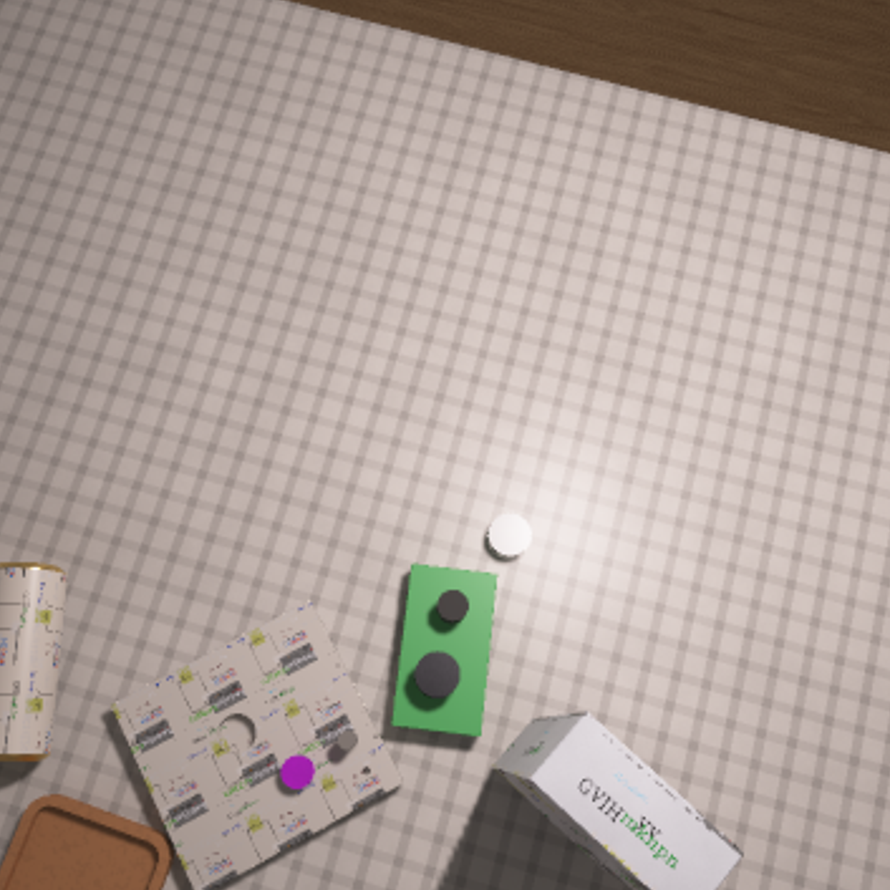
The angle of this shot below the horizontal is 73 deg.
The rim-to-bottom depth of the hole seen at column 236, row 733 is 1.0 centimetres.
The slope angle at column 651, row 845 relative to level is 0 deg.
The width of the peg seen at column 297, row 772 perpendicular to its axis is 2.2 centimetres.
